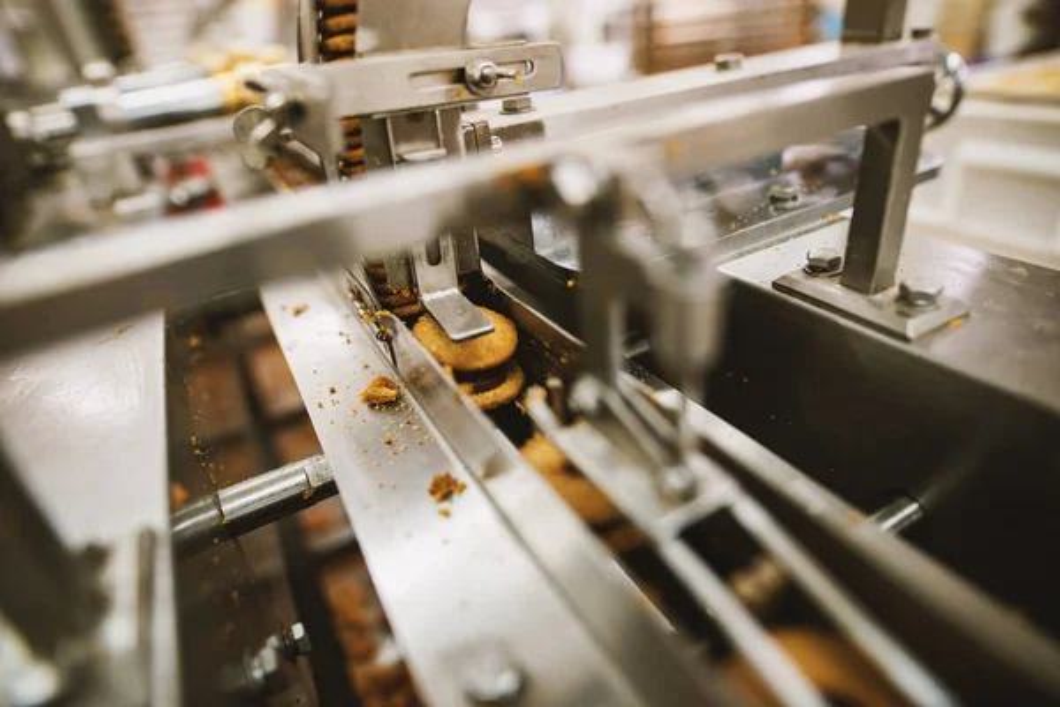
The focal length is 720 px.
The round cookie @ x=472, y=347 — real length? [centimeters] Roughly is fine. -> About 6 centimeters
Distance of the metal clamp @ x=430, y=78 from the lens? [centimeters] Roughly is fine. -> About 34 centimeters
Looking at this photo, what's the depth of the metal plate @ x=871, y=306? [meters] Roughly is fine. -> About 0.38 meters
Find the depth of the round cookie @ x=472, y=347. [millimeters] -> About 388 millimeters
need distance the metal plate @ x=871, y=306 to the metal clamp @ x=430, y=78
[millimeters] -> About 254 millimeters
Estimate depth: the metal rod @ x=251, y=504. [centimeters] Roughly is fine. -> About 37 centimeters
